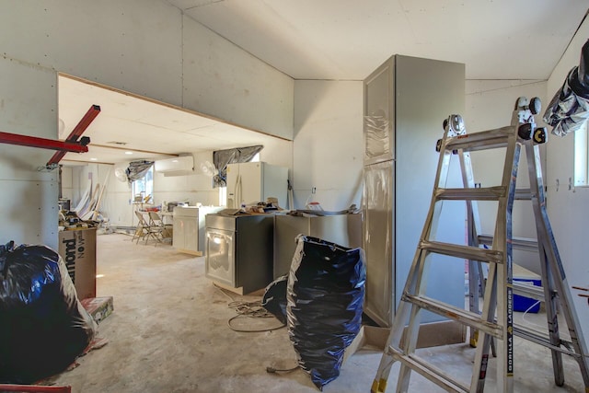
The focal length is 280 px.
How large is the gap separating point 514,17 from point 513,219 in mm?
2205

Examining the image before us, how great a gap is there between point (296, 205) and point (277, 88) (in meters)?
1.91

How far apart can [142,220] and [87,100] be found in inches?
156

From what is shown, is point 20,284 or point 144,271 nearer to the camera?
point 20,284

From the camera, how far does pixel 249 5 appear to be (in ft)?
8.70

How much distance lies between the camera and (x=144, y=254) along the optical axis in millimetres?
5348

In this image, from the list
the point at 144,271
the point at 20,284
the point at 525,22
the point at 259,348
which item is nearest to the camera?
the point at 20,284

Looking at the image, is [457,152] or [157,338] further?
[157,338]

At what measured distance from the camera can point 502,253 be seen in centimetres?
117

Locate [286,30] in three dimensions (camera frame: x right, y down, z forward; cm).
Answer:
(-8, -179, 303)

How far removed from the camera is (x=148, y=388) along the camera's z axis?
1.62 meters

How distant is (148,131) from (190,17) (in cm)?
235

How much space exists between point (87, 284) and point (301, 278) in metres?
2.22

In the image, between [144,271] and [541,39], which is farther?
[144,271]

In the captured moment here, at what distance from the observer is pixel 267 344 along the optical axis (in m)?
2.11

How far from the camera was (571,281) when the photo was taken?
7.72 ft

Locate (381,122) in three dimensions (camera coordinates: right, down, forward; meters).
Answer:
(0.66, -0.56, 2.13)

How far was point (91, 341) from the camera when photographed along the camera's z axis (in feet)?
6.48

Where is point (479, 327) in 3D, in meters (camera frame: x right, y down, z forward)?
(0.75, 0.53, 1.13)

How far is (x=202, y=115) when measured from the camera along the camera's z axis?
320cm

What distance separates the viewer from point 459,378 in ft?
5.73

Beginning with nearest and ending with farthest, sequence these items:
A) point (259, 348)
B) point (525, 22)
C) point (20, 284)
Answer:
point (20, 284), point (259, 348), point (525, 22)

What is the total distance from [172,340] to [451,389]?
6.26ft
